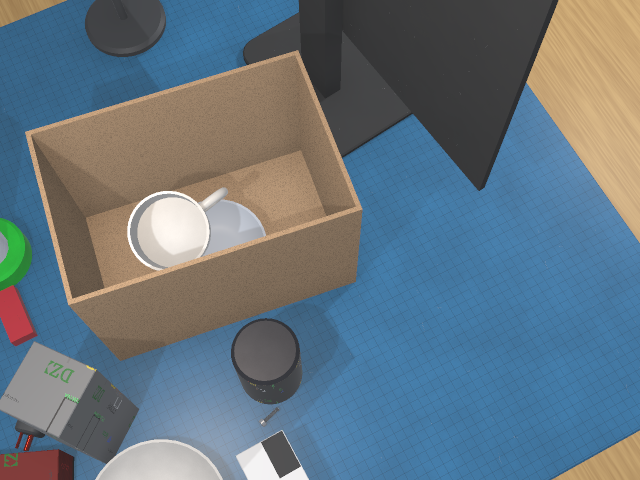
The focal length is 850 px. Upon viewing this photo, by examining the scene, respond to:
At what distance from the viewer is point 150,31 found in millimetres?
1174

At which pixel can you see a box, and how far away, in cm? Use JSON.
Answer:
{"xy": [69, 403], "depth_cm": 79.9}

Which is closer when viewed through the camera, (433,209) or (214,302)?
(214,302)

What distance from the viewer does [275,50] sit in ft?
3.840

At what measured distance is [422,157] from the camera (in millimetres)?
1118

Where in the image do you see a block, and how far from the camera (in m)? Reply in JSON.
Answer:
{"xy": [15, 316], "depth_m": 1.023}

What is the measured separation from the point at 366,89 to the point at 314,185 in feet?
0.512

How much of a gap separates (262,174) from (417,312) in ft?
0.882

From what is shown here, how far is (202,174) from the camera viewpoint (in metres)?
1.089

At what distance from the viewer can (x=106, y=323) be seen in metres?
0.893

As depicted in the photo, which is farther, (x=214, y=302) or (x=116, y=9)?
(x=116, y=9)

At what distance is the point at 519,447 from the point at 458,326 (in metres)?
0.156

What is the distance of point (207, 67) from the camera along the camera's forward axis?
1.173 meters

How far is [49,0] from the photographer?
1.977 m

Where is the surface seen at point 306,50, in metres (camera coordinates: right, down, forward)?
(-0.017, -0.244, 1.097)

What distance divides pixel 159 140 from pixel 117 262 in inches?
7.01

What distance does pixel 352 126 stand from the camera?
1.125 meters

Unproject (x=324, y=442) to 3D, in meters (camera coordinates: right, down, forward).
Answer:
(0.005, 0.233, 0.981)

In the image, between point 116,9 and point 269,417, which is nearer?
point 269,417
